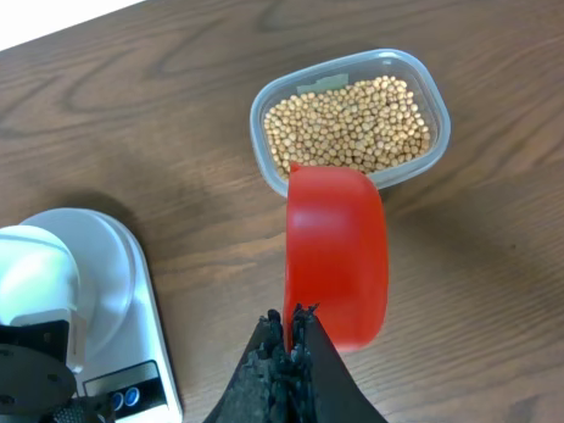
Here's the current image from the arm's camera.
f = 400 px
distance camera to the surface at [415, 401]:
335 millimetres
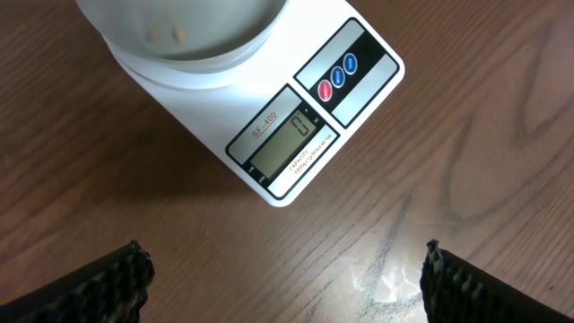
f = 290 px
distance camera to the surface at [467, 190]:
238 millimetres
